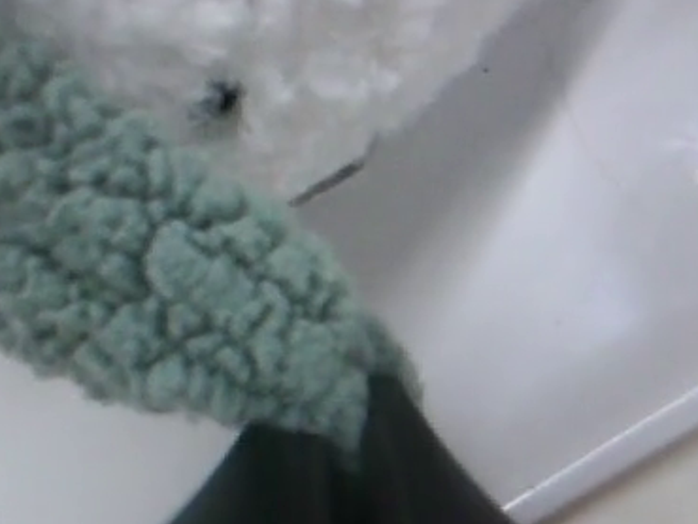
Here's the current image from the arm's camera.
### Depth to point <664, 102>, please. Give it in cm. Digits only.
17

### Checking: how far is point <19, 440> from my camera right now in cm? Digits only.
18

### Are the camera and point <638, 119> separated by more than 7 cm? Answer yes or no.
Yes

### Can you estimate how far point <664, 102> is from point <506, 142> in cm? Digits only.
3

